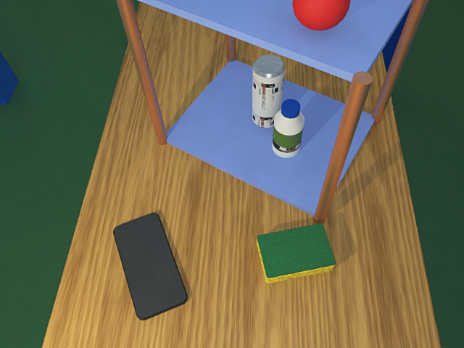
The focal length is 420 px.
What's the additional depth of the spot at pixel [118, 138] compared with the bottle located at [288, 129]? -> approximately 0.11 m
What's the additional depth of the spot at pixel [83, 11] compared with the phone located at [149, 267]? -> approximately 1.86 m
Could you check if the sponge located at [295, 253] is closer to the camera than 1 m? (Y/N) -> Y
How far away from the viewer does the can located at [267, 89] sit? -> approximately 0.69 m
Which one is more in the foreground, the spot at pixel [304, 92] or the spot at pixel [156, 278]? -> the spot at pixel [156, 278]
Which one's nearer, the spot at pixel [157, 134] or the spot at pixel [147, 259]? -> the spot at pixel [147, 259]
